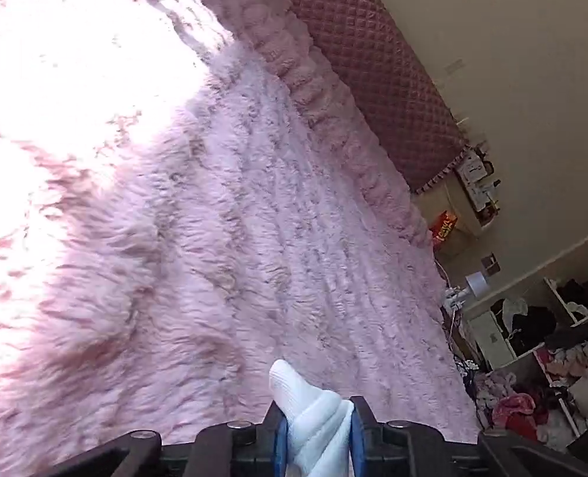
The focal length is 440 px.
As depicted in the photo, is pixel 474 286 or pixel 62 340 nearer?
pixel 62 340

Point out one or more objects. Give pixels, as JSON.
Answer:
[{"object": "garment", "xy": [321, 455]}]

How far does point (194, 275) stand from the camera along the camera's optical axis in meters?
0.273

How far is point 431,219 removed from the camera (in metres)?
2.065

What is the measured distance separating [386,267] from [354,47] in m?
1.131

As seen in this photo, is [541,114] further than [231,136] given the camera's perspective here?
Yes

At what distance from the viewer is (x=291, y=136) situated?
93.0 centimetres

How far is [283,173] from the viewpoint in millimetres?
658

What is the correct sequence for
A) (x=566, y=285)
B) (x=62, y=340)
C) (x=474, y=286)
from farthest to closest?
(x=566, y=285)
(x=474, y=286)
(x=62, y=340)

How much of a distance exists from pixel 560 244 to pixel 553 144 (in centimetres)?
75.0

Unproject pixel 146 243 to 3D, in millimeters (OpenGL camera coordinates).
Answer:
(-83, -1, -241)

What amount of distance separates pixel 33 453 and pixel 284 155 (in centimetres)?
66.2

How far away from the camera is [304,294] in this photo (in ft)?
1.412

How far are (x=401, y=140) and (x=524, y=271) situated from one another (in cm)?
147.1

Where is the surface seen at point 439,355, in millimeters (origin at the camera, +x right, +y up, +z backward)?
(344, -273, -976)

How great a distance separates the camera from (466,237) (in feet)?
7.284

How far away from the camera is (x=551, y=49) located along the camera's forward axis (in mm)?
1928

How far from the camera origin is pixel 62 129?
227 millimetres
